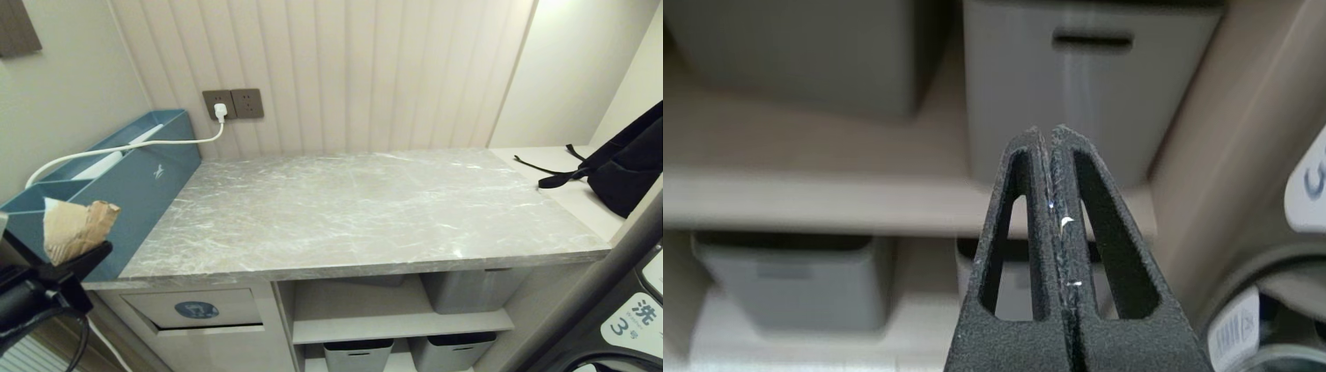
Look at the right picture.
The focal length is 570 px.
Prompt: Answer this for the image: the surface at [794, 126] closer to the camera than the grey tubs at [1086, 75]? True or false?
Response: false

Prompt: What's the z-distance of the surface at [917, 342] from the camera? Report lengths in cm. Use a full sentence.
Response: In camera coordinates, the surface at [917, 342] has a depth of 106.7cm.

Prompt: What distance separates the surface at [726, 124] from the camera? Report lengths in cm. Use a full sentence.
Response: The distance between the lens and the surface at [726, 124] is 80.9cm.

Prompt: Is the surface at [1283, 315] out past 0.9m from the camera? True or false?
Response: false

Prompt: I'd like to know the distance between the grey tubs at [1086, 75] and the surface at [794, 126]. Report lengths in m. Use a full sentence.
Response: Measured point to point, the grey tubs at [1086, 75] and the surface at [794, 126] are 0.446m apart.

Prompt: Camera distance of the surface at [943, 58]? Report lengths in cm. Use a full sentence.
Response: In this image, the depth of the surface at [943, 58] is roughly 93.3cm.

